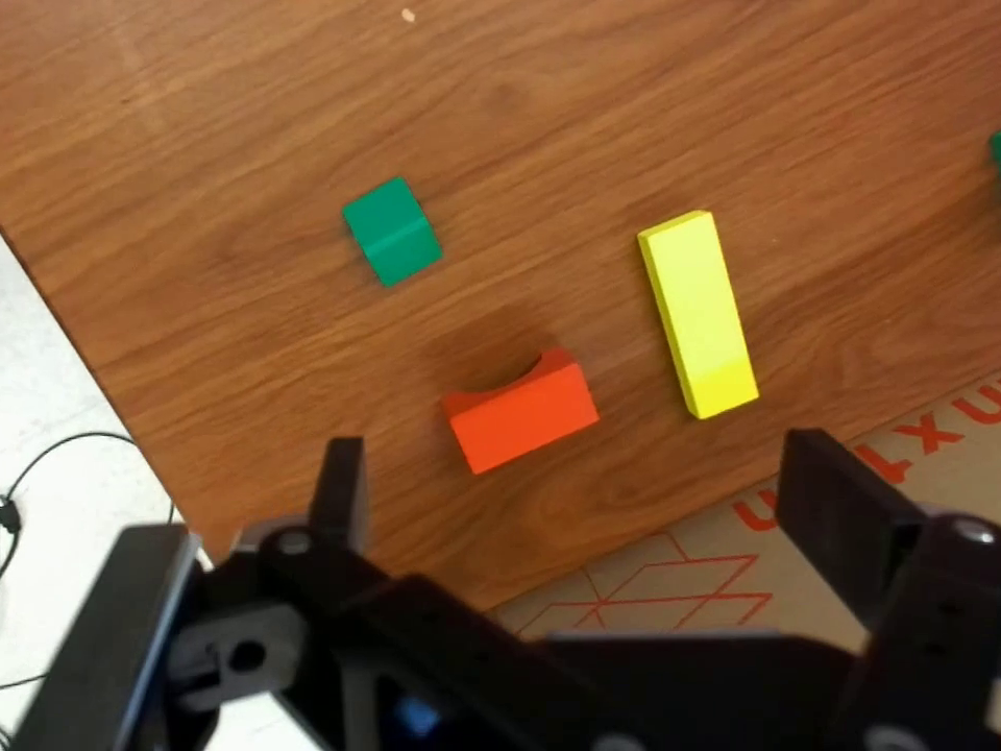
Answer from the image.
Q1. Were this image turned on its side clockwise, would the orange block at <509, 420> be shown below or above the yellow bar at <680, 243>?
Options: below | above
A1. above

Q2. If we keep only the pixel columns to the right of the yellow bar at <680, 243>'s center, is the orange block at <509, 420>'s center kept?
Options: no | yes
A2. no

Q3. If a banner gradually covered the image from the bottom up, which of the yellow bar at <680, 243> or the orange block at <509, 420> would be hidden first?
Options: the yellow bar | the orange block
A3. the orange block

